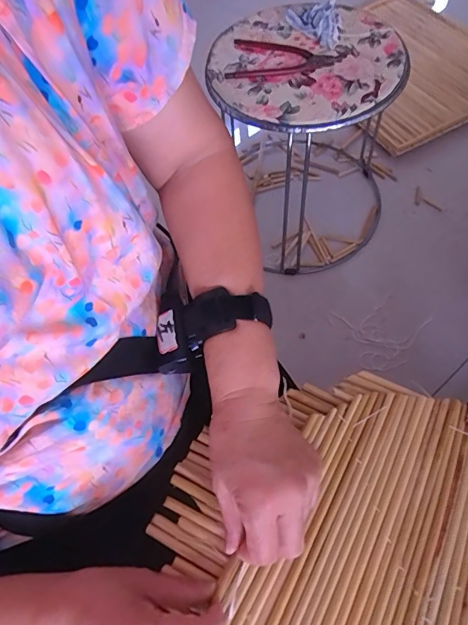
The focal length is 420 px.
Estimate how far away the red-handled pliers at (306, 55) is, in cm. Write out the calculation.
Edge pixels: (234, 46), (353, 50)
Real span parallel to the image plane ≈ 17.7 cm
Apparent span = √((353 - 234)² + (50 - 46)²) = 119 px
Depth = focal length × real span / apparent span = 420 × 17.7 / 119 = 62.5 cm
